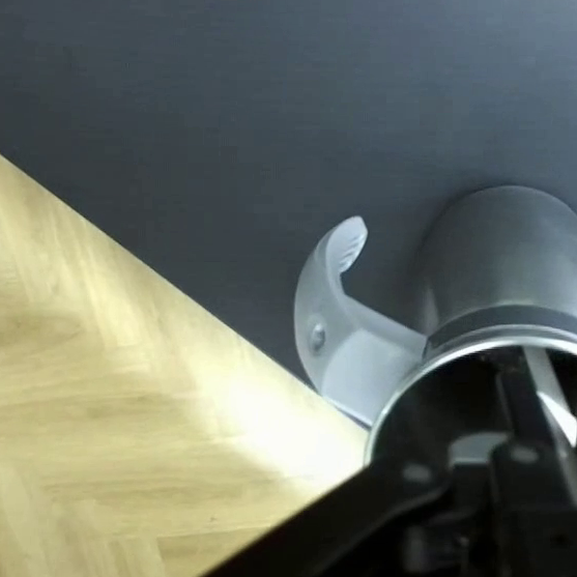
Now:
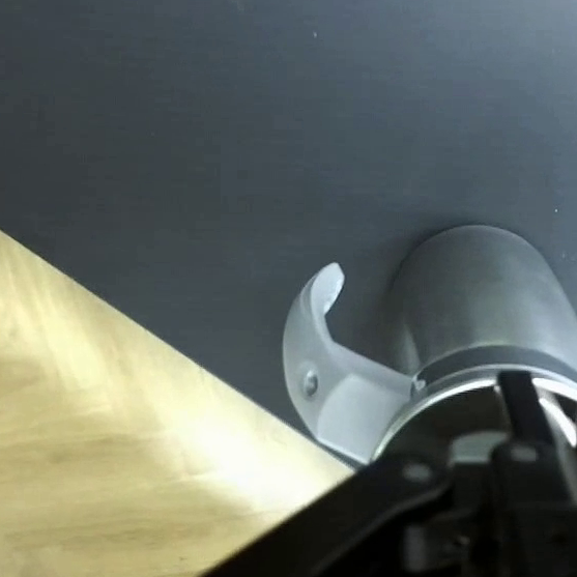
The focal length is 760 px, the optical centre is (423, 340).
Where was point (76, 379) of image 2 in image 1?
[115, 337]
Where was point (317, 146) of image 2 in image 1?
[350, 96]
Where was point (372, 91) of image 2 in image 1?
[409, 39]
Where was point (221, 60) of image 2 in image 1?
[253, 2]
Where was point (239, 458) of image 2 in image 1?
[272, 423]
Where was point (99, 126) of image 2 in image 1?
[128, 69]
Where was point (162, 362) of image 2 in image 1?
[199, 323]
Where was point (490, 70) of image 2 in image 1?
[535, 19]
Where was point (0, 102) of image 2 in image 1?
[29, 41]
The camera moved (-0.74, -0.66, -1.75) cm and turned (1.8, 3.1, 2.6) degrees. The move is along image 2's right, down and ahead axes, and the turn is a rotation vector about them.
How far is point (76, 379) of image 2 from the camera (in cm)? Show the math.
Match in image 1: (115, 337)
Lens distortion: small
Corrected for the turn = (115, 337) rotated by (-1.8, -3.1, -2.6) degrees = (67, 376)
Shift in x = 67 - 76 = -9 px, too small to triangulate
Depth by eye ≈ 126.0 cm
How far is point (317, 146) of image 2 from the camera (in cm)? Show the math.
Match in image 1: (350, 96)
Lens distortion: small
Corrected for the turn = (350, 96) rotated by (-1.8, -3.1, -2.6) degrees = (299, 125)
Shift in y = 125 - 146 = -21 px
Pixels from centre = 125 - 340 = -215 px
Depth = (focal length * move down - pixels from centre * move ahead) / shift = (760 * (-0.66) - (-215) * (-1.75)) / (-21) = (-501.6 - 376.25) / (-21) = -877.85 / (-21) = 41.8 cm
